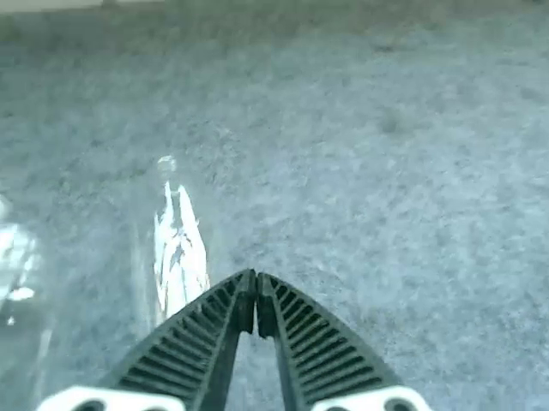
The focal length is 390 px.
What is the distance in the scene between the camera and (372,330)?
17.3cm

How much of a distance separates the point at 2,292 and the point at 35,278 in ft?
0.048

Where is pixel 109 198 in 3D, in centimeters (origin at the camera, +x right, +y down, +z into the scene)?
(-9.6, -0.4, 21.3)

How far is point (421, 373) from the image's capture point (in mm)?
163

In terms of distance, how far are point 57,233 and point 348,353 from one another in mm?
170

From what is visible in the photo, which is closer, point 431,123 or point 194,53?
point 431,123

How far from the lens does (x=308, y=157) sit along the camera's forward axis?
241mm

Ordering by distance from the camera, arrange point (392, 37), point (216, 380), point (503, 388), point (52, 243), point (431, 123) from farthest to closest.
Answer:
point (392, 37)
point (431, 123)
point (52, 243)
point (503, 388)
point (216, 380)

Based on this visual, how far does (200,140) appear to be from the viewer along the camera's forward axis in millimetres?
245

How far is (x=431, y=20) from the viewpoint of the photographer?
0.363m

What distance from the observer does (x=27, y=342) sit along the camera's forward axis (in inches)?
6.43

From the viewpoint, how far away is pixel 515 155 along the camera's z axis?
0.824 feet

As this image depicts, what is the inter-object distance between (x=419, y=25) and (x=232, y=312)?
0.346 metres

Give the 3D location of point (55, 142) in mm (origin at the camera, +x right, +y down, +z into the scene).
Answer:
(-141, -39, 238)

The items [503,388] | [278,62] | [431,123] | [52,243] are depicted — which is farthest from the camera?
[278,62]

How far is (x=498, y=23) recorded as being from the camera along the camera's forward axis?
0.365 m

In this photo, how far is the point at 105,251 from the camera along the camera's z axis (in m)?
0.192

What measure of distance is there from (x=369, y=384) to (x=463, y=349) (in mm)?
112

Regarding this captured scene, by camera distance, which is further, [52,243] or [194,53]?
[194,53]

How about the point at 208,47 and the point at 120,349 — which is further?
the point at 208,47

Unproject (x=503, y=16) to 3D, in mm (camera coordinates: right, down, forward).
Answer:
(213, -184, 375)

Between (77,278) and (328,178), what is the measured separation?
142 millimetres

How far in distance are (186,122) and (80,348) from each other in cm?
14.9
